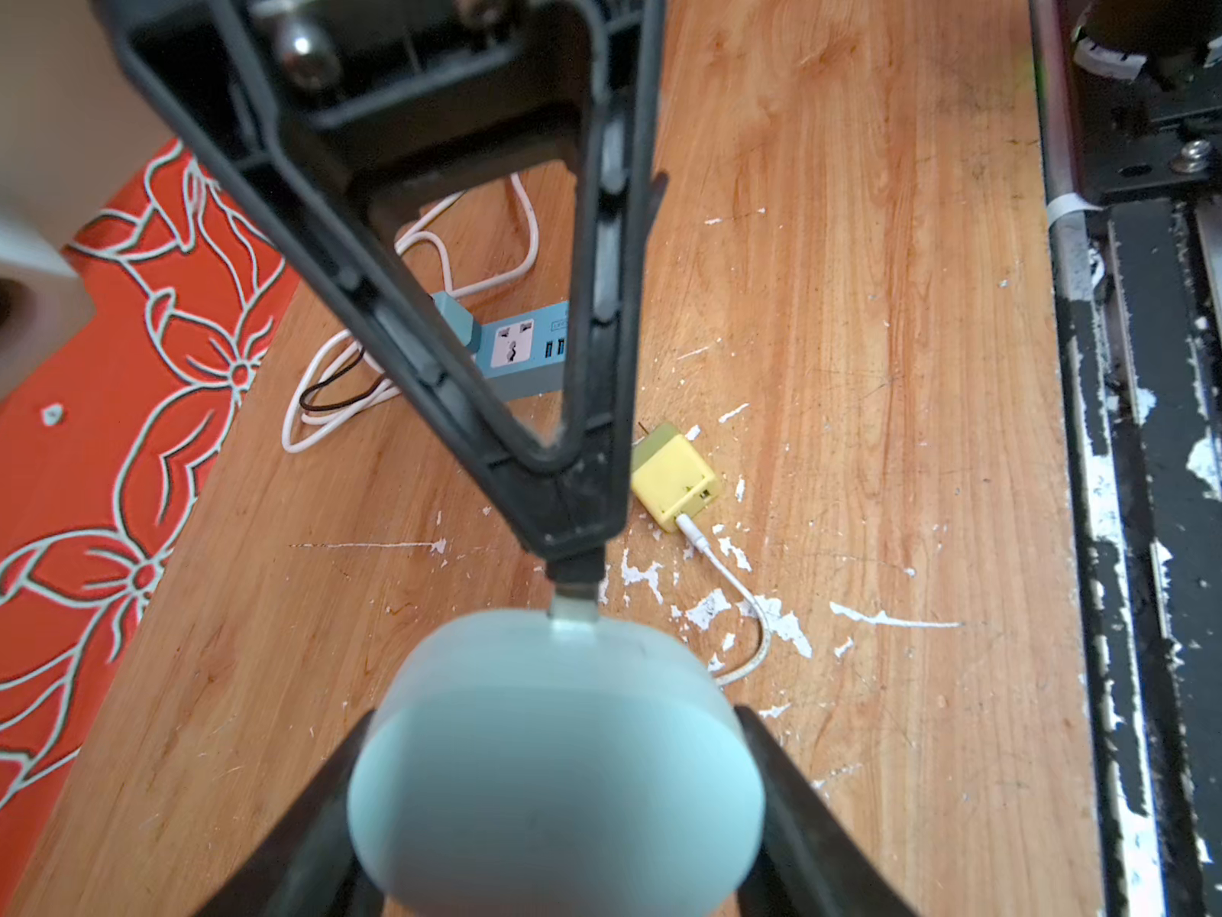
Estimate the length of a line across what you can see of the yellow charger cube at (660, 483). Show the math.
Physical span ≈ 4.1 cm
Edge pixels: (639, 501), (698, 453)
Span in the image = √((698 - 639)² + (501 - 453)²) = 76 px
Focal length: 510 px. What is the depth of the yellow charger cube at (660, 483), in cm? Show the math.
Distance = focal length · physical span / span in the image = 510 · 4.1 / 76 = 27.5 cm
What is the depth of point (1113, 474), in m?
0.219
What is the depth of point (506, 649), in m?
0.072
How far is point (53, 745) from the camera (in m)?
0.494
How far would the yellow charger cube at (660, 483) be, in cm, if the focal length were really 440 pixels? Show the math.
Distance = focal length · physical span / span in the image = 440 · 4.1 / 76 = 23.7 cm
